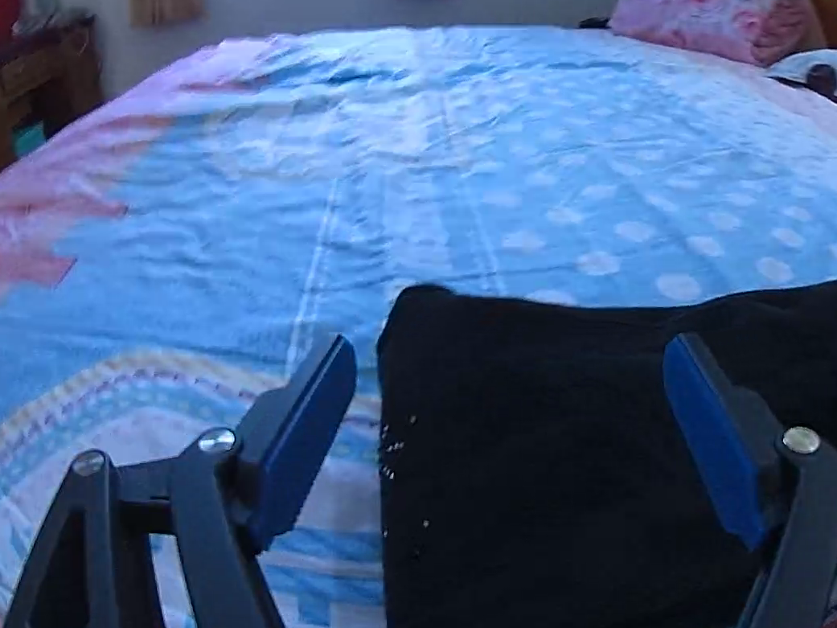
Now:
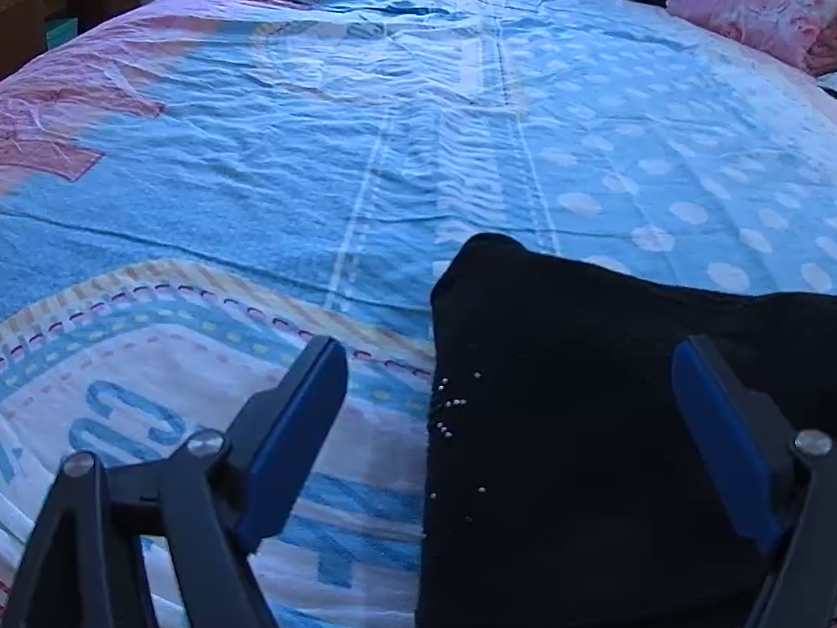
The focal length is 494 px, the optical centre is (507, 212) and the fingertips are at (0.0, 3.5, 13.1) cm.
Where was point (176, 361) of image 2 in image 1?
[158, 439]
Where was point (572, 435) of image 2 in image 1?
[514, 463]
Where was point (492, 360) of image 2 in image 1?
[431, 403]
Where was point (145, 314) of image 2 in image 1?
[126, 401]
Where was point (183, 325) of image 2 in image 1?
[161, 407]
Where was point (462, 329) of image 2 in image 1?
[401, 377]
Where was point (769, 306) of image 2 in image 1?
[712, 311]
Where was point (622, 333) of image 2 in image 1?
[557, 361]
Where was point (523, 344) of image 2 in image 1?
[460, 385]
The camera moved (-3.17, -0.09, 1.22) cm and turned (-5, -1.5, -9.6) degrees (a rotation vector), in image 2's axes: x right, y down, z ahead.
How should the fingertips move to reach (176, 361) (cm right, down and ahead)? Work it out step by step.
In image 1: (158, 439)
Lens distortion: too large to triangulate
Depth by eye ≈ 17.0 cm
Right of the camera ≈ -14.2 cm
Down from the camera ≈ 6.4 cm
Offset = (right, down, depth) − fingertips = (-14.2, 6.4, 17.0) − (0.0, 3.5, 13.1) = (-14.2, 2.9, 3.9) cm
Would the fingertips close on that exact spot? no
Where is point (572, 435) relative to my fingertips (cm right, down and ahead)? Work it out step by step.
In image 1: (514, 463)
Lens distortion: too large to triangulate
Depth by eye ≈ 17.0 cm
Right of the camera ≈ 2.4 cm
Down from the camera ≈ 8.3 cm
Offset = (right, down, depth) − fingertips = (2.4, 8.3, 17.0) − (0.0, 3.5, 13.1) = (2.4, 4.8, 3.9) cm
Would the fingertips close on that exact spot? no
